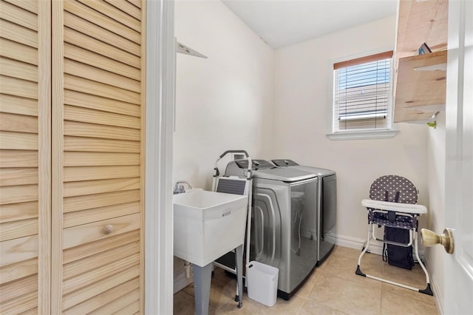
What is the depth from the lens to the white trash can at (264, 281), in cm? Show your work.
Edge pixels: (262, 262), (262, 304)
Real size parallel to the image plane ≈ 31.9 cm
Apparent size = 304 − 262 = 42 px
Focal length ≈ 220 px
Depth = focal length × real size / apparent size = 220 × 31.9 / 42 = 167.1 cm
